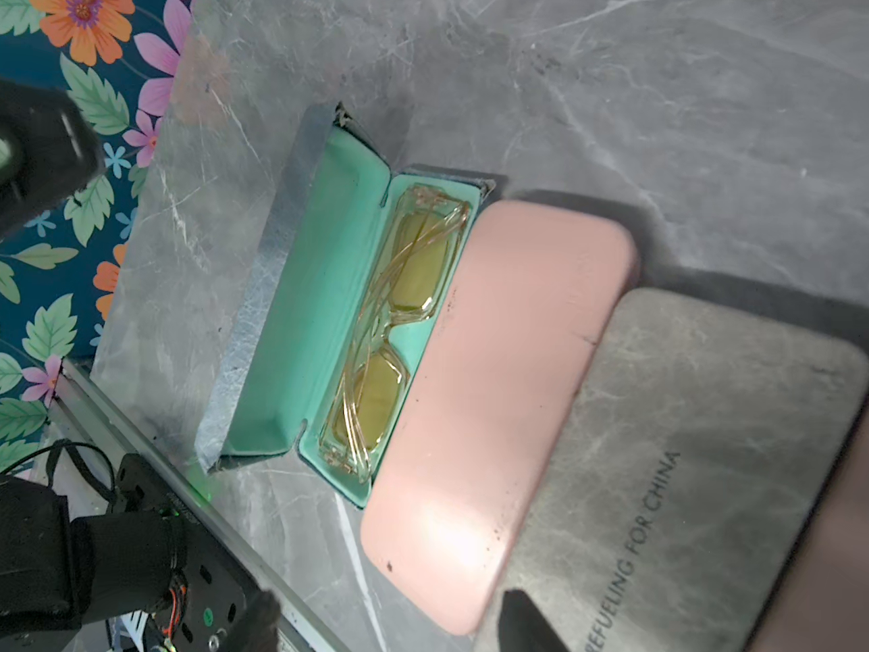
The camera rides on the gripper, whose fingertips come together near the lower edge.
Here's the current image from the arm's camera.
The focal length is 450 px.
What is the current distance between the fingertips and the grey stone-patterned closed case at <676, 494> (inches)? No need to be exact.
It's 4 in.
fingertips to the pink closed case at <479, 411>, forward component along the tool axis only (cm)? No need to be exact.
About 9 cm.
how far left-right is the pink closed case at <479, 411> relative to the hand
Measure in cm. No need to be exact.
4 cm to the right, roughly.
